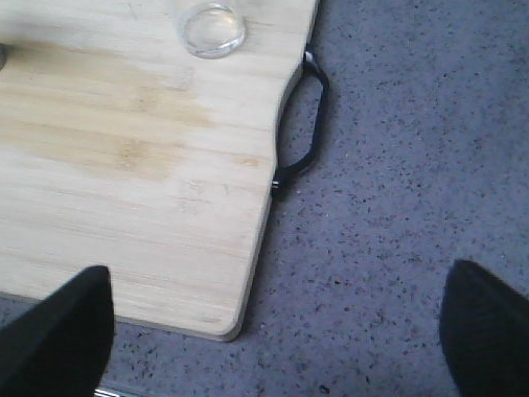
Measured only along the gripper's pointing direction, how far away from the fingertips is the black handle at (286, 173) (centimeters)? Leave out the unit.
16.9
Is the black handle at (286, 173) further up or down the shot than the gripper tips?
Up.
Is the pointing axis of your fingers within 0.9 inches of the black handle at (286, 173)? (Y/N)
N.
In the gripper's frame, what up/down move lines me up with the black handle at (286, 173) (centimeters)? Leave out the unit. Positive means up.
-3.8
